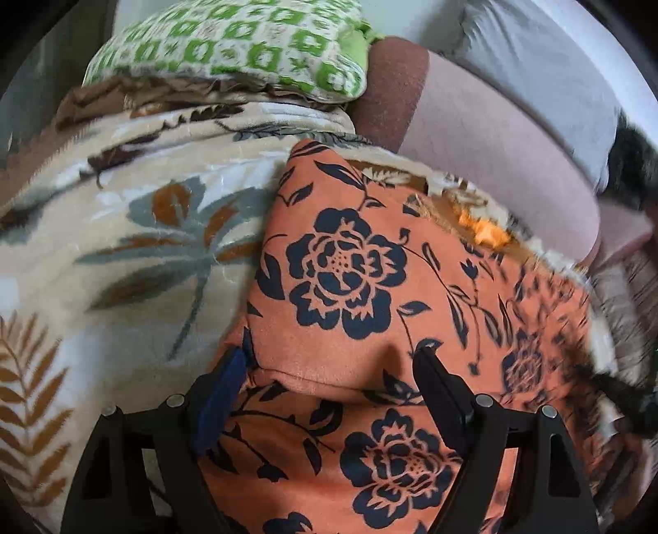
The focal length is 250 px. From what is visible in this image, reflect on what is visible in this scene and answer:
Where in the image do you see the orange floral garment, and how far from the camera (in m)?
(370,295), 0.138 m

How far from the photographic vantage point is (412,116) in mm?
324

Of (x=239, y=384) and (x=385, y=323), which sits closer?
(x=239, y=384)

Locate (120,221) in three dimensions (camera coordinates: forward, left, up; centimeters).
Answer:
(13.6, 15.3, 4.5)

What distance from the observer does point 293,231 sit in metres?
0.143

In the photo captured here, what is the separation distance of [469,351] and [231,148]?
266 millimetres

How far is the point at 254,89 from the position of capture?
0.779 ft

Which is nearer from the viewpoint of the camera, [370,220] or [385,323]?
[385,323]

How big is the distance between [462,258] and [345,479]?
186 mm

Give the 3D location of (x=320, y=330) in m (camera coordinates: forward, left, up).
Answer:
(0.124, 0.003, -0.024)

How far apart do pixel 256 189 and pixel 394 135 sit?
27.8 centimetres

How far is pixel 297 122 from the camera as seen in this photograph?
26.3 cm

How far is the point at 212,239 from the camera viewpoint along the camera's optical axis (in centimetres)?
15.6

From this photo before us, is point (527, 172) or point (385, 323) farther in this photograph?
point (527, 172)

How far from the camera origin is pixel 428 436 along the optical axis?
122 millimetres

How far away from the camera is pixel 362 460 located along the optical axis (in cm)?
10.3

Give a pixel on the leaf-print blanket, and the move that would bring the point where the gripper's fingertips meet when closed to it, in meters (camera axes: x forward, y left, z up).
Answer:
[123,254], offset (-0.004, 0.135, 0.053)

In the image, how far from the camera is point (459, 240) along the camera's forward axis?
0.690 feet

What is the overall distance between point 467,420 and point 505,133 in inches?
19.34
